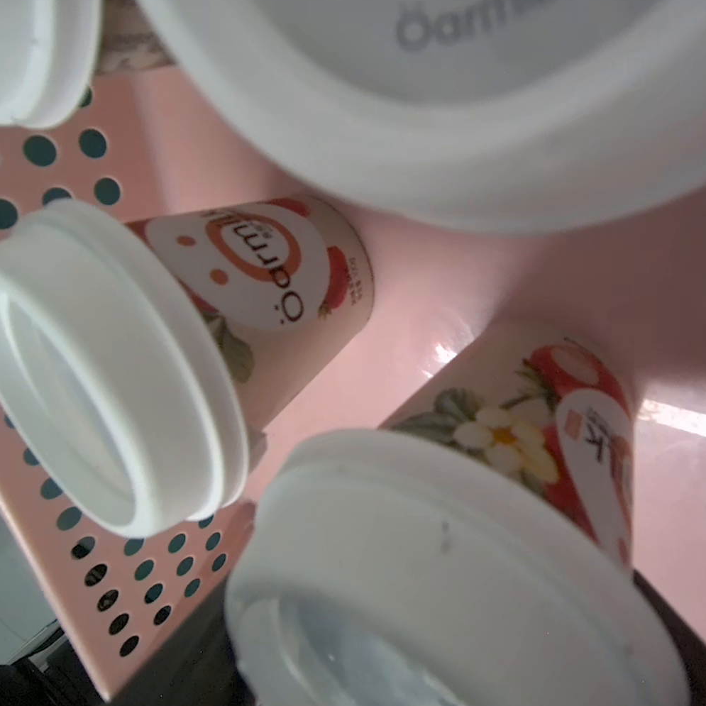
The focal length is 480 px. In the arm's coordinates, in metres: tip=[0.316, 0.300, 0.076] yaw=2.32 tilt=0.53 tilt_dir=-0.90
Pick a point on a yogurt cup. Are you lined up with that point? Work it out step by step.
Yogurt cup: at (149, 333)
Where the gripper would land: (424, 598)
Error right in the picture ≈ -0.049 m
Error up in the picture ≈ 0.048 m
Picture right, in the arm's axes = (cos(yaw), sin(yaw)) = (cos(2.32), sin(2.32)) = (-0.681, 0.732)
Picture up, in the arm's axes = (-sin(yaw), cos(yaw)) = (-0.732, -0.681)
Move = error right * picture right + error up * picture up = -0.049 * (-0.681, 0.732) + 0.048 * (-0.732, -0.681) = (-0.002, -0.069) m
Goal = tip + move = (0.316, 0.300) + (-0.002, -0.069) = (0.314, 0.231) m
Distance to move = sqrt((-0.002)^2 + (-0.069)^2) = 0.069 m
Lined up (within 0.02 m)? 0.069 >= 0.02, so no
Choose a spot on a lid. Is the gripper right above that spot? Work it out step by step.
Lid: at (88, 333)
Where the gripper would land: (424, 598)
Error right in the picture ≈ -0.055 m
Error up in the picture ≈ 0.050 m
Picture right, in the arm's axes = (cos(yaw), sin(yaw)) = (cos(2.32), sin(2.32)) = (-0.681, 0.732)
Picture up, in the arm's axes = (-sin(yaw), cos(yaw)) = (-0.732, -0.681)
Move = error right * picture right + error up * picture up = -0.055 * (-0.681, 0.732) + 0.050 * (-0.732, -0.681) = (0.001, -0.074) m
Goal = tip + move = (0.316, 0.300) + (0.001, -0.074) = (0.317, 0.226) m
Distance to move = sqrt(0.001^2 + (-0.074)^2) = 0.074 m
Lined up (within 0.02 m)? 0.074 >= 0.02, so no
